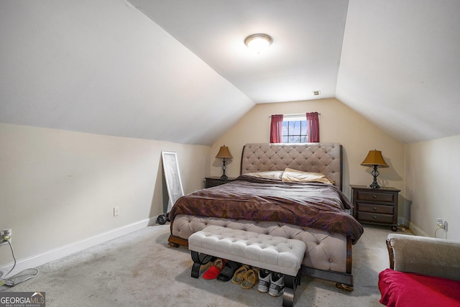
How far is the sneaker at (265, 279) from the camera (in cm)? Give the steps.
Edge pixels: (264, 269), (263, 293)
Actual size parallel to the image plane: about 20.0 cm
Apparent size = sqrt((264 - 263)^2 + (293 - 269)^2) = 24 px
Focal length: about 220 px
Depth = focal length * actual size / apparent size = 220 * 20.0 / 24 = 183.3 cm
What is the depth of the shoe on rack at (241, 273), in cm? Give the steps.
Edge pixels: (244, 265), (235, 284)
Actual size parallel to the image plane: about 20.2 cm
Apparent size = sqrt((244 - 235)^2 + (284 - 265)^2) = 21 px
Depth = focal length * actual size / apparent size = 220 * 20.2 / 21 = 211.6 cm
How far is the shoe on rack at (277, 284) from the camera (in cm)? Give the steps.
Edge pixels: (278, 273), (274, 297)
Actual size parallel to the image plane: about 19.7 cm
Apparent size = sqrt((278 - 274)^2 + (297 - 273)^2) = 24 px
Depth = focal length * actual size / apparent size = 220 * 19.7 / 24 = 180.6 cm
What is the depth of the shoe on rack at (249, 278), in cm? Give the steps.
Edge pixels: (255, 268), (246, 289)
Actual size parallel to the image plane: about 20.5 cm
Apparent size = sqrt((255 - 246)^2 + (289 - 268)^2) = 23 px
Depth = focal length * actual size / apparent size = 220 * 20.5 / 23 = 196.1 cm
